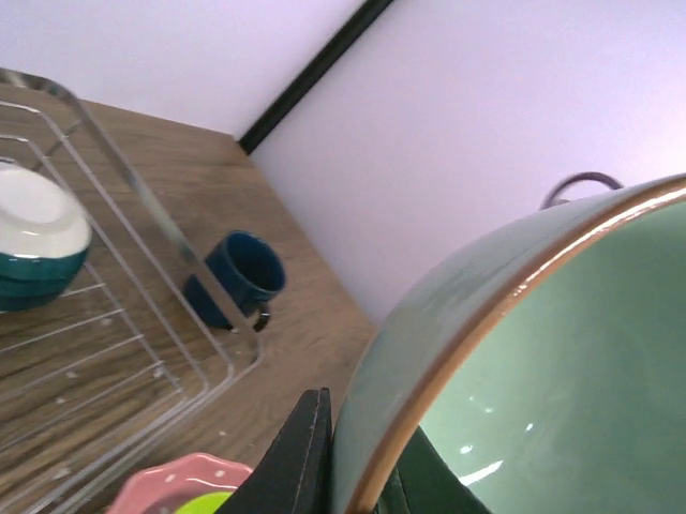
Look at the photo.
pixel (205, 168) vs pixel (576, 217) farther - Pixel (205, 168).
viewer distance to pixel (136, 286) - 44cm.
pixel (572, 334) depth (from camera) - 12cm.
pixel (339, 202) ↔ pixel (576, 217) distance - 81cm.
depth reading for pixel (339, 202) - 86cm.
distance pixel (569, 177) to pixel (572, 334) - 68cm.
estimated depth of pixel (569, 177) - 70cm.
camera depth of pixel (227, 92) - 76cm.
